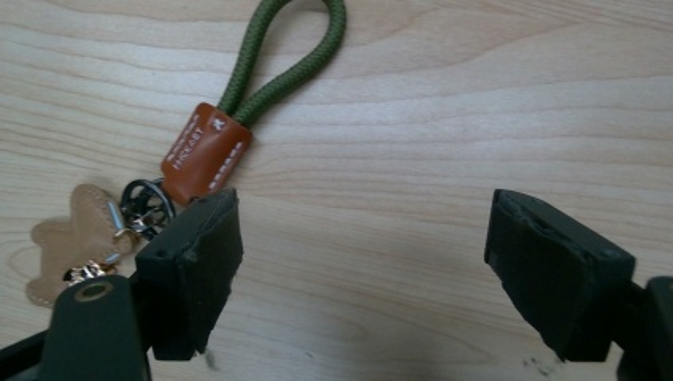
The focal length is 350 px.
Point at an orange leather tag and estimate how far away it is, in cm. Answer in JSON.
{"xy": [213, 140], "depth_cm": 13.1}
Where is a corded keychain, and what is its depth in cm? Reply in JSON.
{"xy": [84, 243], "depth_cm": 14.0}
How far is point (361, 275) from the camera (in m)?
0.137
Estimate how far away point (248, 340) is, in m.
0.139
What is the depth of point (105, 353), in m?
0.049
